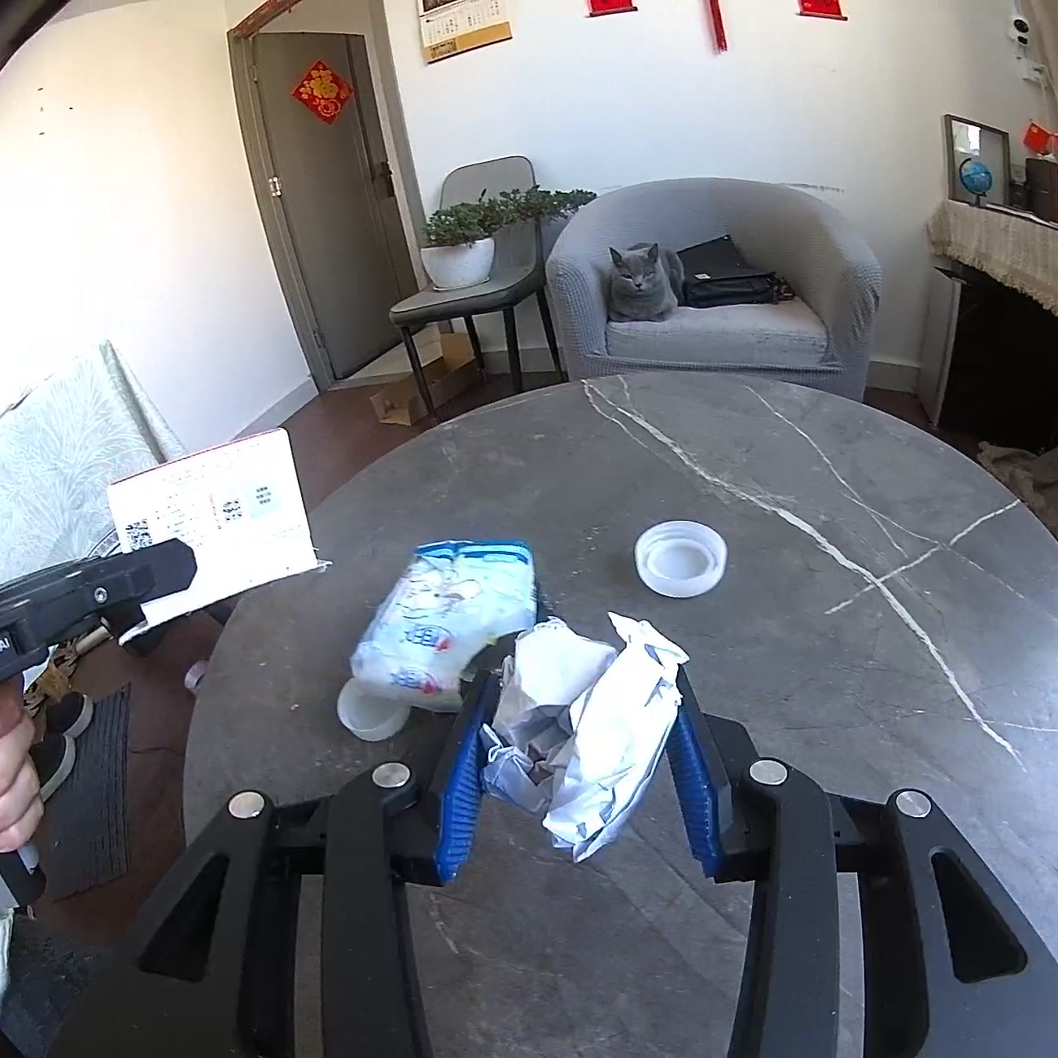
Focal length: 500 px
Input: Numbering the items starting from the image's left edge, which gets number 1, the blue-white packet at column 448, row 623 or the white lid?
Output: the blue-white packet
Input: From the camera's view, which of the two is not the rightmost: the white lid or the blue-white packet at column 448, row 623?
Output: the blue-white packet
